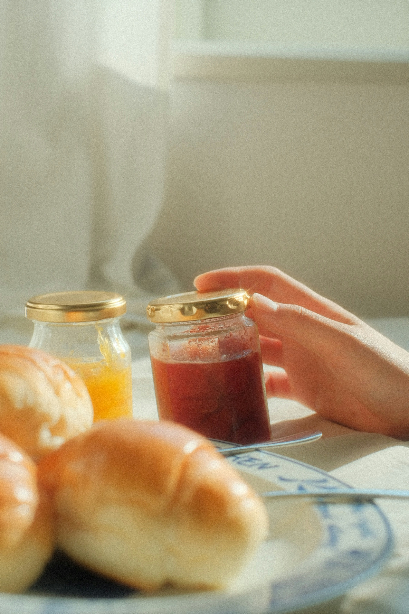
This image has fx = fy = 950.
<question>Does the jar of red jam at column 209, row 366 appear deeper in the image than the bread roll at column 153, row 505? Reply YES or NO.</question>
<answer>YES</answer>
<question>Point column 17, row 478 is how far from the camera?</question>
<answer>about 37.6 cm</answer>
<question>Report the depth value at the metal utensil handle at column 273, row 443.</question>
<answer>about 51.4 cm</answer>
